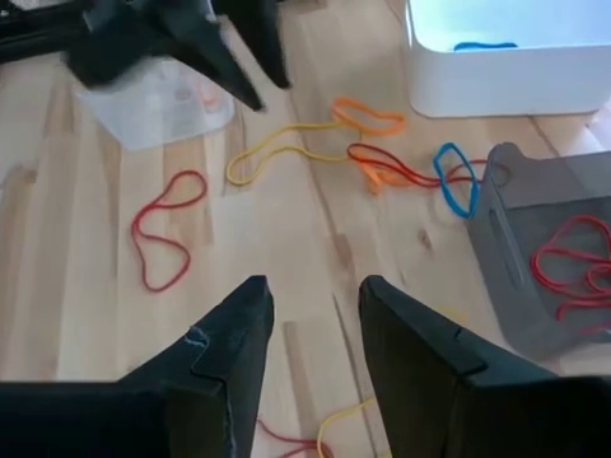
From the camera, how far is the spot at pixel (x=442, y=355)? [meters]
0.067 m.
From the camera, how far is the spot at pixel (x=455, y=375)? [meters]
0.063 m.
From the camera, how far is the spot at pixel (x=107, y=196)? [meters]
0.389 m.
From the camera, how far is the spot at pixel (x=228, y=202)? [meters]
0.376 m.
